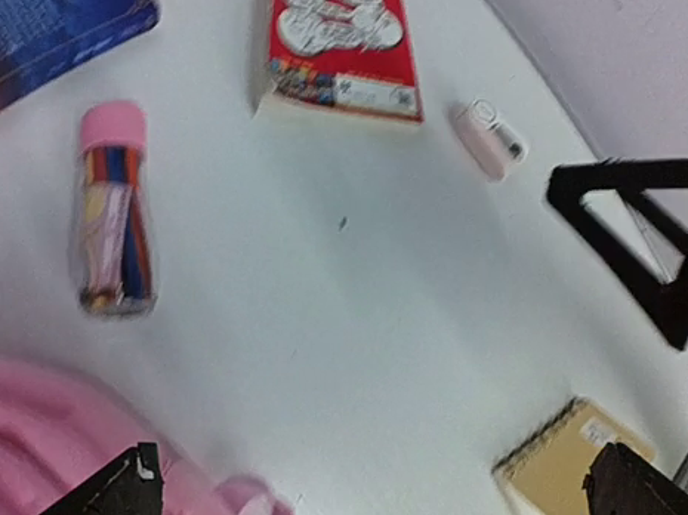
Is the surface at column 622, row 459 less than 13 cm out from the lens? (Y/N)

Y

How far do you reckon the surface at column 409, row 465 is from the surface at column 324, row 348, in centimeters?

9.6

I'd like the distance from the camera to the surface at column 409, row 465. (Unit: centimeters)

31.0

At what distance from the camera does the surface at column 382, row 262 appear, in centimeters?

34.7

